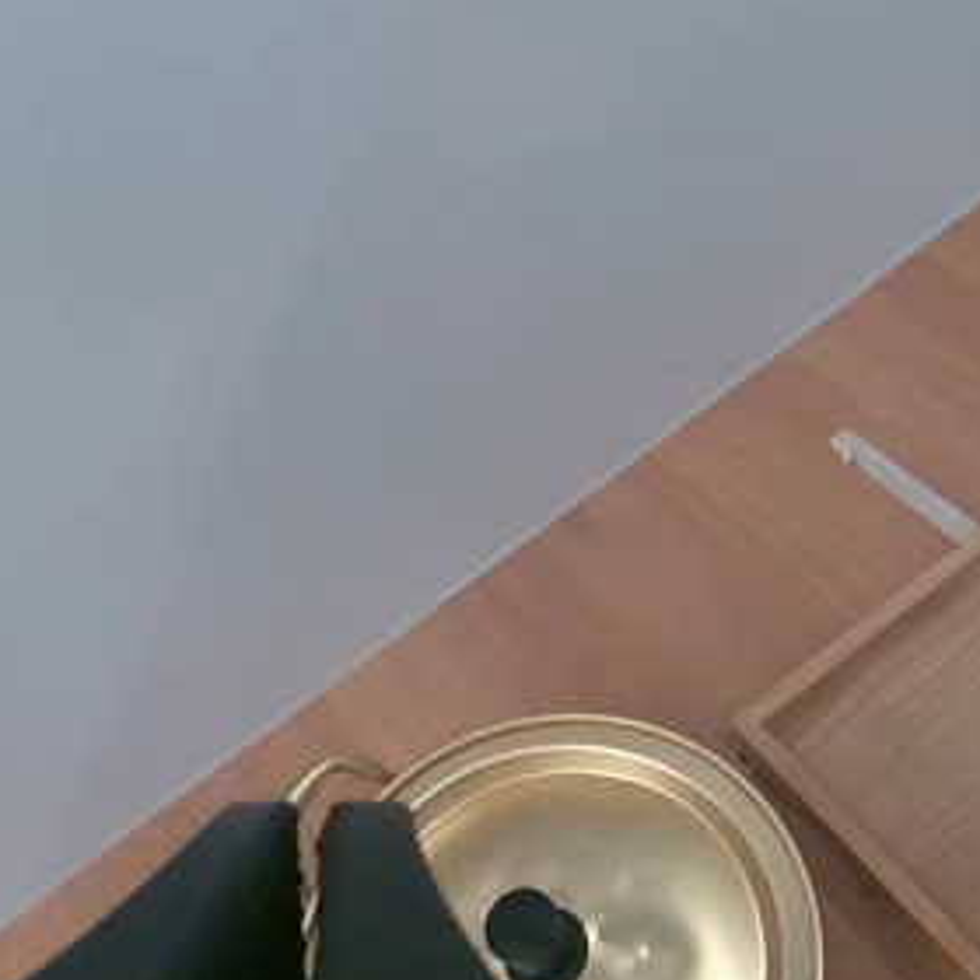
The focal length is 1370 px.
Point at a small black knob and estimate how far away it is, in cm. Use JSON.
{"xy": [533, 939], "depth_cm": 40.0}
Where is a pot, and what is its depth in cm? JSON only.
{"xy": [621, 873], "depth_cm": 43.1}
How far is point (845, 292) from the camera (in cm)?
64.0
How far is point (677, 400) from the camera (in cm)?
62.1
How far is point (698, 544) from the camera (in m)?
0.589
